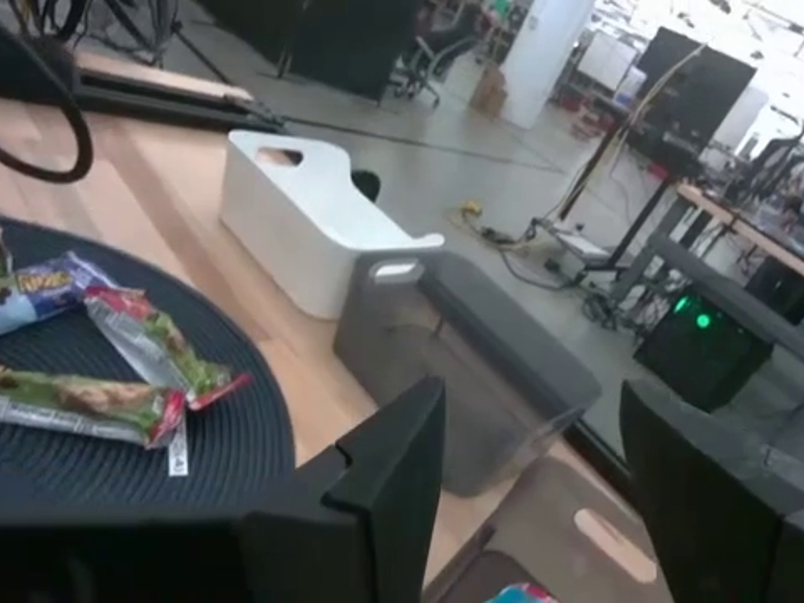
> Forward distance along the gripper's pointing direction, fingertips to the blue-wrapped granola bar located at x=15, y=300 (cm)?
20.4
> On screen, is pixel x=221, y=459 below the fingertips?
yes
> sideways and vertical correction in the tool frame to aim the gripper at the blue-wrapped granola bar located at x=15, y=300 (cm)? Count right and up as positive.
[-28.8, -5.3]
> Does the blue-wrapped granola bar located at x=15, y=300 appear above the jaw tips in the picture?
yes
